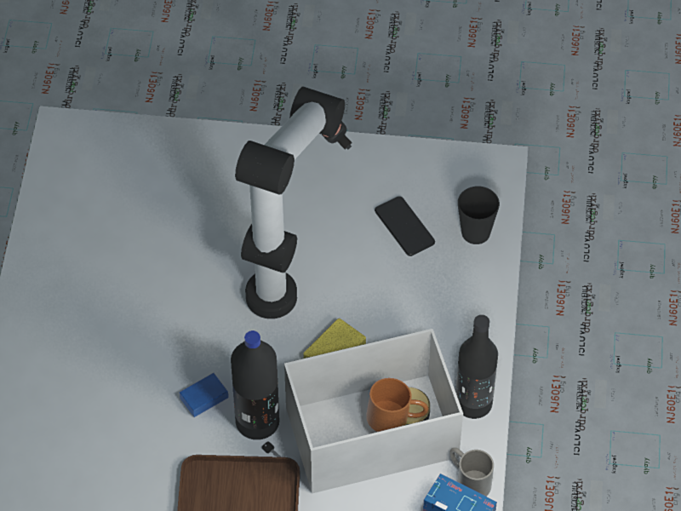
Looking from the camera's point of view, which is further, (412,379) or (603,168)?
(603,168)

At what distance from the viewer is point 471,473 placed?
429.3 centimetres

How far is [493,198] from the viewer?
4558 mm

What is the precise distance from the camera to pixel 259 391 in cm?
418.7

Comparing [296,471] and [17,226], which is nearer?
[296,471]

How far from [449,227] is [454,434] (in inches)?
22.27

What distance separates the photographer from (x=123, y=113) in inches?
189.05

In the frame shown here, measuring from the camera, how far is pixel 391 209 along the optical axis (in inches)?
182.96

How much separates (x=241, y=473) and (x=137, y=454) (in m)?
0.210

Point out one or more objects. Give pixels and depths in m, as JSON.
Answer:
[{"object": "cup", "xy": [477, 213], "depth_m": 4.617}, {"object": "block", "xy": [203, 394], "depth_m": 4.367}]

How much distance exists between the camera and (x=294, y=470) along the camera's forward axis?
429.7cm

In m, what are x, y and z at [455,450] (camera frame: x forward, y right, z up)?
(4.246, 0.223, -0.377)

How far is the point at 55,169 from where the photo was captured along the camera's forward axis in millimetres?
4716

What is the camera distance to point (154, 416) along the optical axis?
14.338 ft

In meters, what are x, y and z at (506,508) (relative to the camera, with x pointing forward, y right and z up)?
(5.088, 0.386, -0.588)

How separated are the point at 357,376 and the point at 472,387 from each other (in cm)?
23.7

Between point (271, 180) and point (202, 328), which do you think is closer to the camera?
point (271, 180)

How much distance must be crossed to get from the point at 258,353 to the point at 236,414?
22.6cm
